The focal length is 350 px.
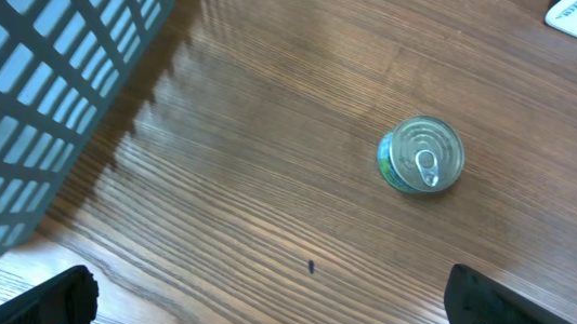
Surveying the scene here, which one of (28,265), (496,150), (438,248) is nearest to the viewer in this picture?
(28,265)

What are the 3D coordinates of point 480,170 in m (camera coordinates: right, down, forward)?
(0.203, 0.009, 0.383)

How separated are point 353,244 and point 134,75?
0.910ft

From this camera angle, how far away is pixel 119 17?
0.247m

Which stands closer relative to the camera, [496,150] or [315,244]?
[315,244]

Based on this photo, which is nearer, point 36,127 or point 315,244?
point 36,127

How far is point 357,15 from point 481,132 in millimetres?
186

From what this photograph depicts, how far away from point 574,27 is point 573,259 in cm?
26.1

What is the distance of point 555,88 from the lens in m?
0.413

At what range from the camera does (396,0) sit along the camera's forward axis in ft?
1.325

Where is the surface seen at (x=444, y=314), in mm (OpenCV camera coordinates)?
(153, 151, 352)

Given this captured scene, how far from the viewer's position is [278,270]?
1.103ft

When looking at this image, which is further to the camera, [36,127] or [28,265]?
[28,265]

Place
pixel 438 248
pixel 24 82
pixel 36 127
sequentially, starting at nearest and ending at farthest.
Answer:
pixel 24 82, pixel 36 127, pixel 438 248

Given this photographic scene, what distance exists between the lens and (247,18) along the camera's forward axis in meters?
0.375

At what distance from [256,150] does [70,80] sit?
0.174 meters

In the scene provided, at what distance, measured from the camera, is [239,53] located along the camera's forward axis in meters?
0.367

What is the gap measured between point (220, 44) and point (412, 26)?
217mm

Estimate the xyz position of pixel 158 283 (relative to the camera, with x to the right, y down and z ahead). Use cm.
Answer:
(-12.1, 11.3, 31.9)

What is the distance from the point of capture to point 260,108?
360 millimetres

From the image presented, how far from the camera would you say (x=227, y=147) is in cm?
34.8

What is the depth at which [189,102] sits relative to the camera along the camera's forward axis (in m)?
0.351

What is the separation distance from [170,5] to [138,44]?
7.0 cm
